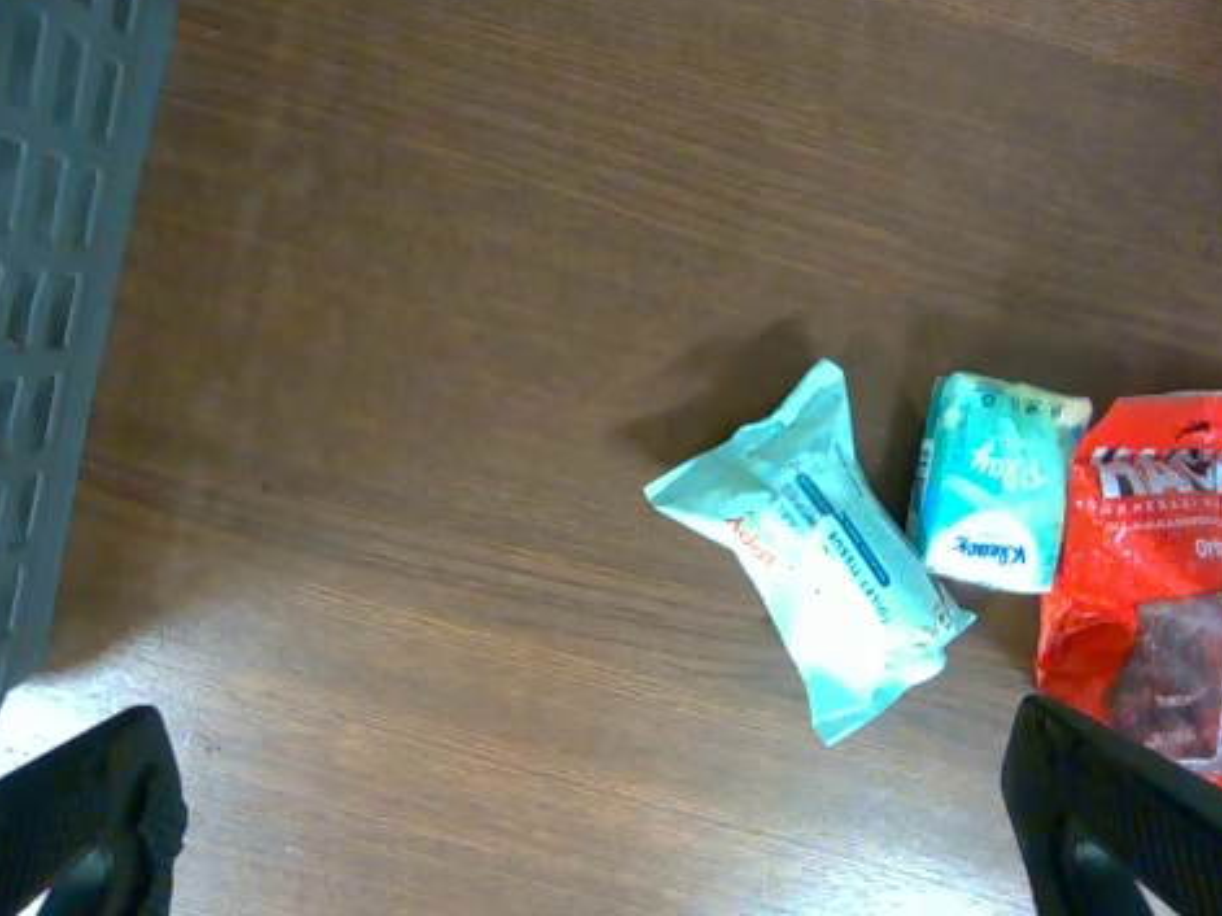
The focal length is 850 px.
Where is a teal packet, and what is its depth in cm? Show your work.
Position in the image: (769, 496)
Endpoints: (740, 429), (922, 682)
Apparent size = sqrt((922 - 740)^2 + (682 - 429)^2) = 312 px
Actual size ≈ 11.7 cm
Depth = focal length * actual size / apparent size = 850 * 11.7 / 312 = 31.9 cm
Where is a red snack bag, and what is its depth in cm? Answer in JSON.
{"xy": [1168, 629], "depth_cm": 30.6}
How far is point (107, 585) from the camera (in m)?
0.357
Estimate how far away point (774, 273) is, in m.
0.334
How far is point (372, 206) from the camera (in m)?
0.337
